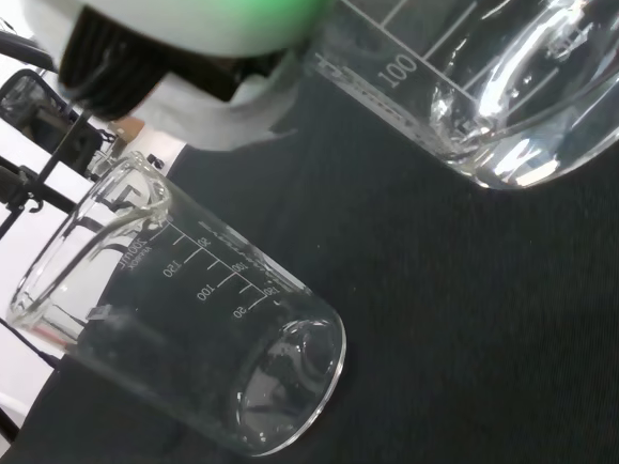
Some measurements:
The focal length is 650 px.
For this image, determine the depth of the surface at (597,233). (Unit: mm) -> 185
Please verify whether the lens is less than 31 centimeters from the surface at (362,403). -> yes
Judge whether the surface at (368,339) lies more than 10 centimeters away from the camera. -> yes
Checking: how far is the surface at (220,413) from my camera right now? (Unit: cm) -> 21.8
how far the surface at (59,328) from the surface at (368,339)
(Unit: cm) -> 10.2
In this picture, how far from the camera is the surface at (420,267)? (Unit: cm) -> 23.4
